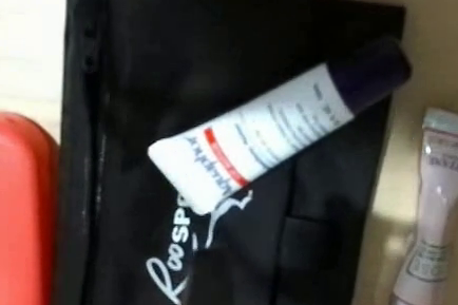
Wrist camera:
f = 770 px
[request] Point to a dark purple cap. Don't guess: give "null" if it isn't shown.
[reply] (370,75)
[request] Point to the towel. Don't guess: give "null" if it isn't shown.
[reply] null
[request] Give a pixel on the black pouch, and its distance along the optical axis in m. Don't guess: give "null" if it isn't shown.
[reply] (211,44), 0.233 m
